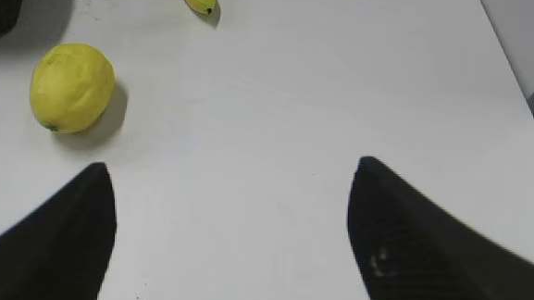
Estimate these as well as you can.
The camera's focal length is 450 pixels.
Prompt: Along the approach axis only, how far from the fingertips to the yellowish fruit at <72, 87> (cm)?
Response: Approx. 25.4 cm.

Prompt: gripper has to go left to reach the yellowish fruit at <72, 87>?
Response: Yes.

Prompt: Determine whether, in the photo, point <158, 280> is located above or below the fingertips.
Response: Below.

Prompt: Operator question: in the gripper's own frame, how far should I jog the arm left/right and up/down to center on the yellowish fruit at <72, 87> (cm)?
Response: Left 13.1 cm, down 7.1 cm.

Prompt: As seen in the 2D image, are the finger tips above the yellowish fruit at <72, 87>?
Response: No.

